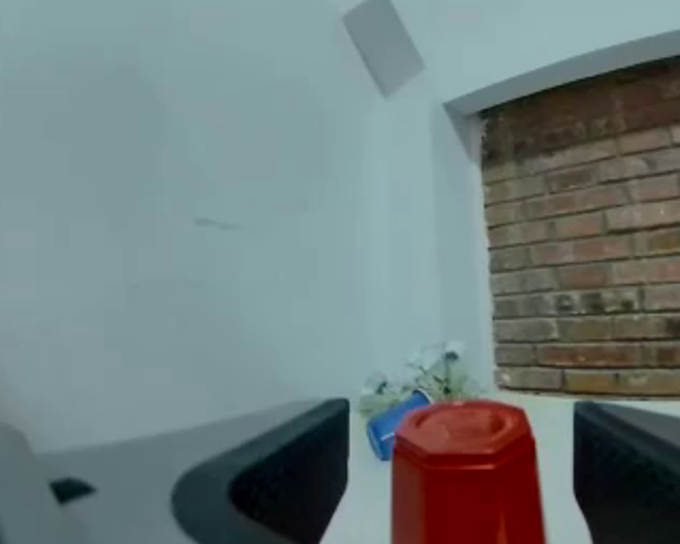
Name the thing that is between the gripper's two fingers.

an upturned red cup

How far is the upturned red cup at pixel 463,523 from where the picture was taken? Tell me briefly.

7.4 cm from the camera.

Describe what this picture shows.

A gripper's dark fingers are either side of an upturned red cup, with a tilted blue cup and some white flowers behind it, near pale walls and a recessed brick section.

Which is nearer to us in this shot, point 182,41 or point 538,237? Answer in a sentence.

Point 182,41 is closer.

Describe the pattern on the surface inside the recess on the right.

rows of reddish-brown bricks

